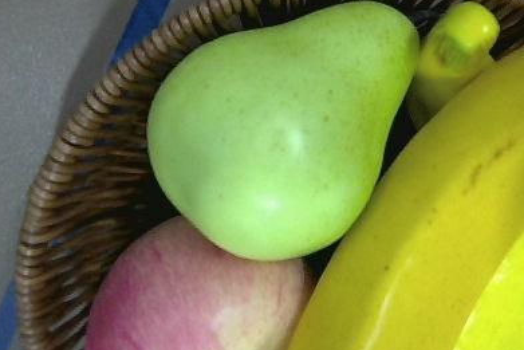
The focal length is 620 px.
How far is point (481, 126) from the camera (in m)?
0.175
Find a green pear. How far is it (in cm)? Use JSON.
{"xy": [272, 120], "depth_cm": 16.2}
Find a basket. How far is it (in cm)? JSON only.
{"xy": [97, 197], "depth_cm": 21.0}
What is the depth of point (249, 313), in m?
0.182
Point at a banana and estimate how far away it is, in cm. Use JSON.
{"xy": [438, 291], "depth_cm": 17.1}
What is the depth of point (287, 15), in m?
0.198
